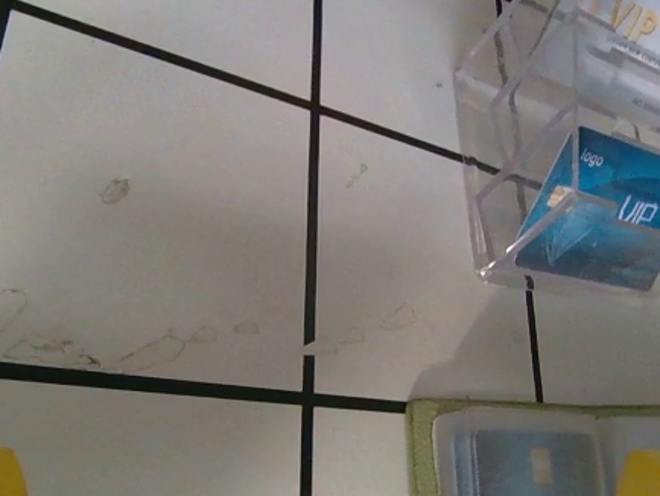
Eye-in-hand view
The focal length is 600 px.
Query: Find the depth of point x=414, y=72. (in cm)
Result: about 24.5 centimetres
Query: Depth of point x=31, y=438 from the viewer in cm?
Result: about 13.6 centimetres
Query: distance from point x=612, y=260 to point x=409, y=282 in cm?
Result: about 8.8 centimetres
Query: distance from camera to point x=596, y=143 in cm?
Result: about 21.9 centimetres
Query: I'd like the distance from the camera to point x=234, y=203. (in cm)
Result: about 18.3 centimetres
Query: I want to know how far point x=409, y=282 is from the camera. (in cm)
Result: about 21.1 centimetres
